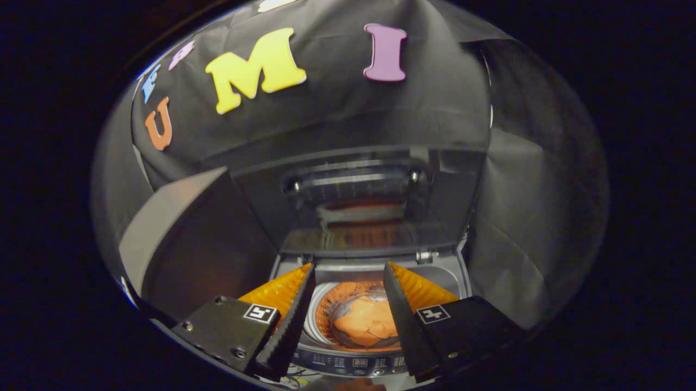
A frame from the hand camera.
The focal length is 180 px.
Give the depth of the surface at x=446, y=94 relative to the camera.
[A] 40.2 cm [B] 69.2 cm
A
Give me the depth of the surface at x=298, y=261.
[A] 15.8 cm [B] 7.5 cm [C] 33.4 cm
C
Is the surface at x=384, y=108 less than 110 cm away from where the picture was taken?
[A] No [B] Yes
B
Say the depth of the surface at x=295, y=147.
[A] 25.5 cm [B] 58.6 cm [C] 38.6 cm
B
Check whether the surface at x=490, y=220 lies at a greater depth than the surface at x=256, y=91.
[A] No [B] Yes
B
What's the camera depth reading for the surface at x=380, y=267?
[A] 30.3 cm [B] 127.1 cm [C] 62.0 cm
A
